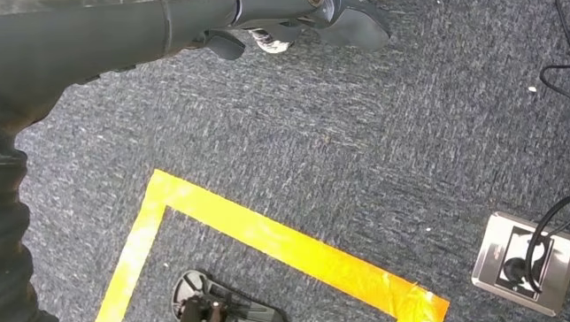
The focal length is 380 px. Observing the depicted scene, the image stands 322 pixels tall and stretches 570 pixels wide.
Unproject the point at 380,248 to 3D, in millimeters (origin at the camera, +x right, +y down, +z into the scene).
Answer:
(151, 138, 610)

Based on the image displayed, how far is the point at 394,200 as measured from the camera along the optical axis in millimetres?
612

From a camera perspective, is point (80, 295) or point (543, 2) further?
point (80, 295)

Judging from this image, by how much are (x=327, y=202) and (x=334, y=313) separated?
17.7cm

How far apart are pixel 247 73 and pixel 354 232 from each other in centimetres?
35.3

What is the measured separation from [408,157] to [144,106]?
53.7cm

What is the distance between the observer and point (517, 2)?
59.2 centimetres

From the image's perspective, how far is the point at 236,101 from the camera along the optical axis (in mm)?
726

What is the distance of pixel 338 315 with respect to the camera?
618mm

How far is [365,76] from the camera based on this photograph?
65.1 centimetres

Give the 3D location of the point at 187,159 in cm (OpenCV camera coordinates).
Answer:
(-19.0, -0.3, 74.6)

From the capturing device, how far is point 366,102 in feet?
2.12

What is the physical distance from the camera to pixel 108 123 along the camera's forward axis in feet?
2.70

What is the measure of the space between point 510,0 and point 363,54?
0.25m

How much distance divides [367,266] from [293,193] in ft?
0.56

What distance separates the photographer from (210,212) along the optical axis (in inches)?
28.11

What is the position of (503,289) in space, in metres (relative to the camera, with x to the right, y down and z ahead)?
(0.310, 0.183, 0.544)

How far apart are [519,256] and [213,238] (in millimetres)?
490

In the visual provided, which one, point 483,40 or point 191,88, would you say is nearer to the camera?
point 483,40

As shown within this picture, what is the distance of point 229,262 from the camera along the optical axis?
0.69 meters
